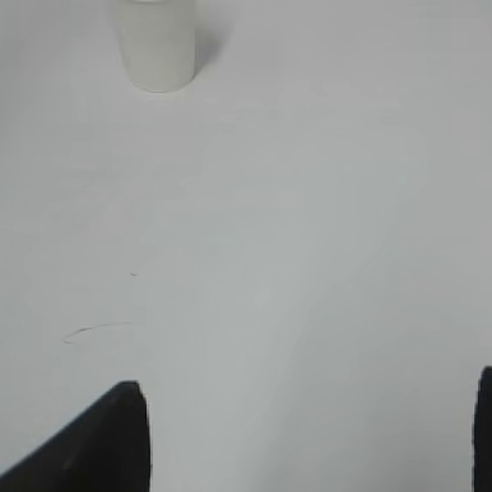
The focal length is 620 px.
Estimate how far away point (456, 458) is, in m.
0.347
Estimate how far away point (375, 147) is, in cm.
49.4
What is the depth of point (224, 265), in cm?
40.8
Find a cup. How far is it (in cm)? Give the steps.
Position in the image: (157, 43)
Edges: (119, 46), (195, 46)
Apparent size = 195 - 119 = 76 px
True size ≈ 5.6 cm
Distance = focal length · true size / apparent size = 620 · 5.6 / 76 = 45.7 cm
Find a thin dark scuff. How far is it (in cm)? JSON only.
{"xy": [97, 329], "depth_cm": 37.0}
